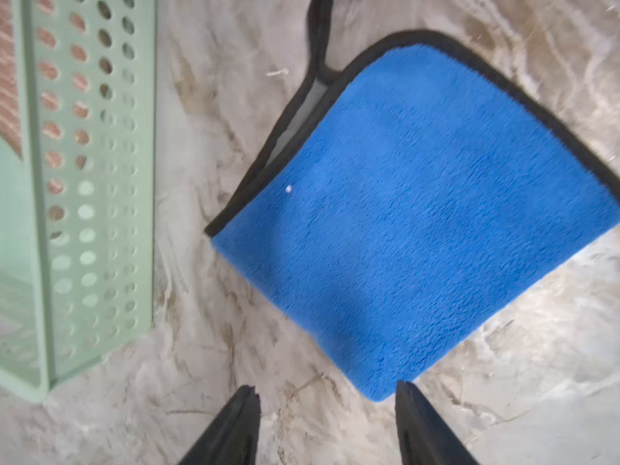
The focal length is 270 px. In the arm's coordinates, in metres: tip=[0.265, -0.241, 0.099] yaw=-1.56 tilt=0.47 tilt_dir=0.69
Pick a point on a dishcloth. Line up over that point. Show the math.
Dishcloth: pixel (405, 212)
Where the gripper would land: (365, 314)
Gap right in the image: about 0.023 m
Gap up in the image: about 0.060 m
Image right, in the arm's axes = (cos(yaw), sin(yaw)) = (cos(-1.56), sin(-1.56)) = (0.011, -1.000)
Image up, in the arm's axes = (-sin(yaw), cos(yaw)) = (1.000, 0.011)
Move = gap right * image right + gap up * image up = 0.023 * (0.011, -1.000) + 0.060 * (1.000, 0.011) = (0.060, -0.022) m
New position = tip + move = (0.265, -0.241) + (0.060, -0.022) = (0.325, -0.263) m
Distance to move = sqrt(0.060^2 + (-0.022)^2) = 0.064 m
Lined up to begin with (within 0.02 m)? 0.064 >= 0.02, so no
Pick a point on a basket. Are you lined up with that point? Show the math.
Basket: pixel (89, 164)
Where the gripper would land: (365, 314)
Gap right in the image: about -0.165 m
Gap up in the image: about 0.088 m
Image right, in the arm's axes = (cos(yaw), sin(yaw)) = (cos(-1.56), sin(-1.56)) = (0.011, -1.000)
Image up, in the arm's axes = (-sin(yaw), cos(yaw)) = (1.000, 0.011)
Move = gap right * image right + gap up * image up = -0.165 * (0.011, -1.000) + 0.088 * (1.000, 0.011) = (0.086, 0.166) m
New position = tip + move = (0.265, -0.241) + (0.086, 0.166) = (0.351, -0.075) m
Distance to move = sqrt(0.086^2 + 0.166^2) = 0.187 m
Lined up (within 0.02 m)? 0.187 >= 0.02, so no
